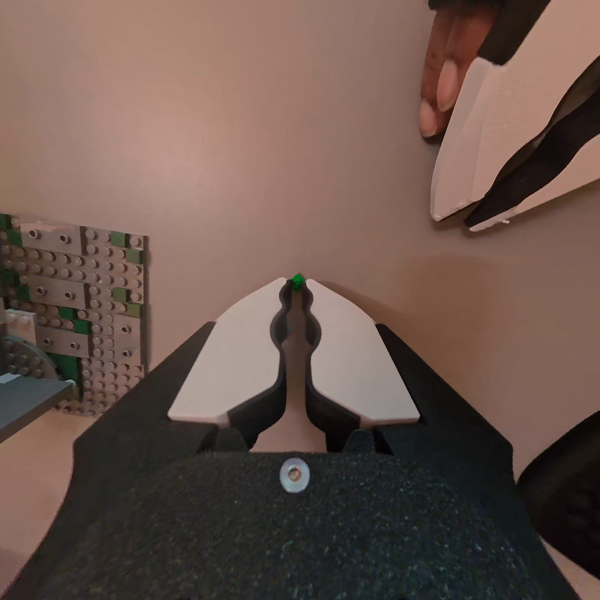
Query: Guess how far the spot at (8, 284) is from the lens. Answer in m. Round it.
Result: 0.15 meters
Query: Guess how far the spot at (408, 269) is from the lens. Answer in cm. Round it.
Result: 15 centimeters
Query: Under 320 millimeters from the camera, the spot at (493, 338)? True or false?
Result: True
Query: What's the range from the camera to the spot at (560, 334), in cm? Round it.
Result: 15 centimeters
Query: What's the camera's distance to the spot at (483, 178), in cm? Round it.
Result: 9 centimeters
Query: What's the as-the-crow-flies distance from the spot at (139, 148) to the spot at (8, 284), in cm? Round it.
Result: 11 centimeters
